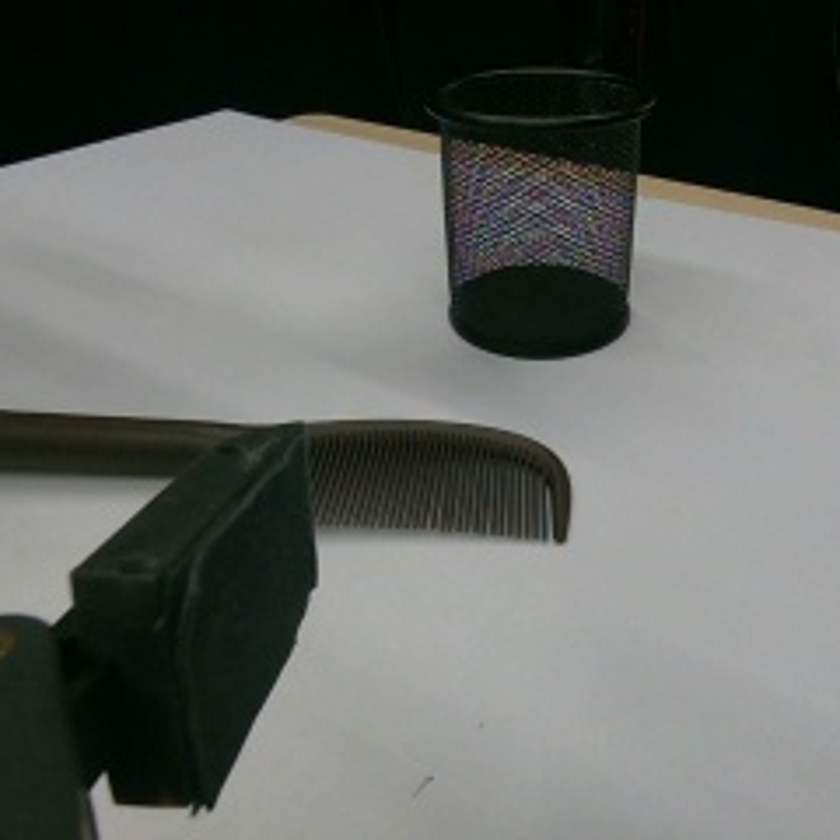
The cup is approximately 7.4 cm in width.
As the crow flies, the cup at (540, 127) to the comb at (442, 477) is 12.4 cm.
